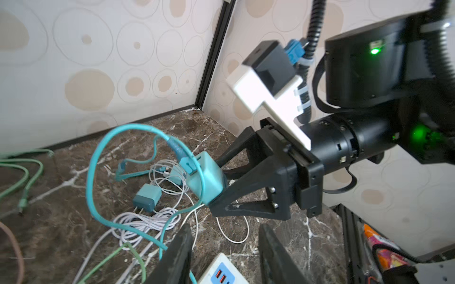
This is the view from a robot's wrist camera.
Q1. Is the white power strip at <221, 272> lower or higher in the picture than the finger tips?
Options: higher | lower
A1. lower

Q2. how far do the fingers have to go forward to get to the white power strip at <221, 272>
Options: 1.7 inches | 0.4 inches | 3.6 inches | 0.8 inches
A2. 3.6 inches

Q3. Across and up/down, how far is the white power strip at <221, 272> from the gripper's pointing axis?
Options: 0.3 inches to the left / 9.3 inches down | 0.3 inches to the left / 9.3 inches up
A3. 0.3 inches to the left / 9.3 inches down

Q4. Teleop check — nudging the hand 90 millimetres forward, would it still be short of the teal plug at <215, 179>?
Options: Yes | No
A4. No

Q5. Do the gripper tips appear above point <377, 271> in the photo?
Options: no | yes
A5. yes

